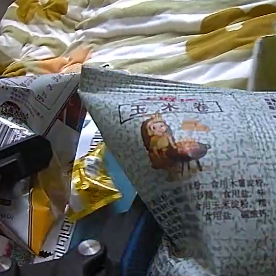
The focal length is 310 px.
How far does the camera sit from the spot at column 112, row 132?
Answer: roughly 0.102 m
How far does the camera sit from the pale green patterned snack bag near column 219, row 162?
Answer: roughly 0.088 m
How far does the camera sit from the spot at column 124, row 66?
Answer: roughly 0.856 m
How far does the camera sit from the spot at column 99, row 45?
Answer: roughly 0.997 m
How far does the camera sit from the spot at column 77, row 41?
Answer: roughly 1.069 m
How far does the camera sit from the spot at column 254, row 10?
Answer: roughly 0.730 m
